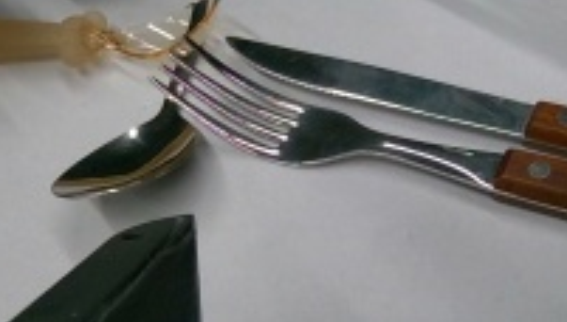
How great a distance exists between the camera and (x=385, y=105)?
7.25 inches

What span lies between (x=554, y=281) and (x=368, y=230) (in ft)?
0.16

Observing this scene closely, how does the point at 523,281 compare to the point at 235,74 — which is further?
the point at 235,74

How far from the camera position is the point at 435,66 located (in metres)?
0.20

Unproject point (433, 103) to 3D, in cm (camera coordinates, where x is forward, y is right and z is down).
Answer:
(17.9, 4.5, -1.7)

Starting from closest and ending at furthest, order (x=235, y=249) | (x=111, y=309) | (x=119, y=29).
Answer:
(x=111, y=309)
(x=235, y=249)
(x=119, y=29)

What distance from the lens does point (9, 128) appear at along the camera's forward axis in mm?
220

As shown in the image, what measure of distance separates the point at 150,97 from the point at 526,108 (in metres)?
0.12

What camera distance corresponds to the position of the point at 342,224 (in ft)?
0.54

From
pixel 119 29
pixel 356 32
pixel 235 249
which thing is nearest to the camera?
pixel 235 249

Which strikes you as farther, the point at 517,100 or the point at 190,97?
the point at 190,97

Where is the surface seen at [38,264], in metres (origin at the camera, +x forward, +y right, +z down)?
(0.178, -0.066, 0.029)

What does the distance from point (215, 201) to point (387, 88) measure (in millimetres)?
62

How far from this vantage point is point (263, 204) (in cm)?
17.4

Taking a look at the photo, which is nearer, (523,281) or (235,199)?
(523,281)

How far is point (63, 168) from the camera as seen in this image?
0.661 feet

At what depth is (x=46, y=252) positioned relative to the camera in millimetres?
180

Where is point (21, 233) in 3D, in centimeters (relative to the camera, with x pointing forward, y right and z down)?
(18.7, -7.4, 2.1)

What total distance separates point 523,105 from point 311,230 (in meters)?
0.07

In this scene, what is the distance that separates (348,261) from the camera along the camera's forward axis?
155 mm

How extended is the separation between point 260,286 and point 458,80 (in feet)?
0.29

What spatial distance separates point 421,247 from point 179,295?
8.2 centimetres

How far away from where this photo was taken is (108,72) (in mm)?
230
